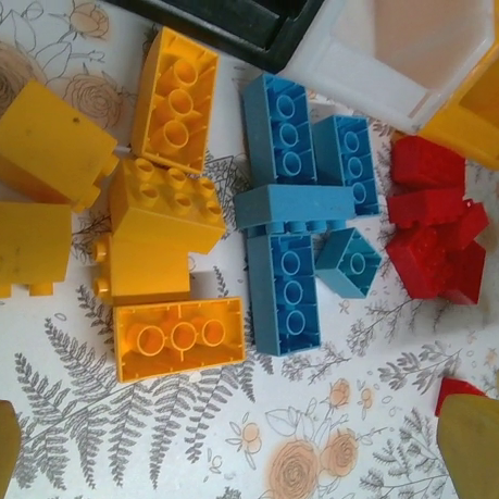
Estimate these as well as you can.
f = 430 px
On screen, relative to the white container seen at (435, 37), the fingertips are lower.
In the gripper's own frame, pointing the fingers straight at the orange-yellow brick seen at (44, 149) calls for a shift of 6.7 cm left and 4.1 cm up.
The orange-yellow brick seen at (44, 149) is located 11.8 cm from the end effector's fingertips.
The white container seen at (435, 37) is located 30.3 cm from the end effector's fingertips.
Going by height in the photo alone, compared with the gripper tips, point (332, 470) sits lower.
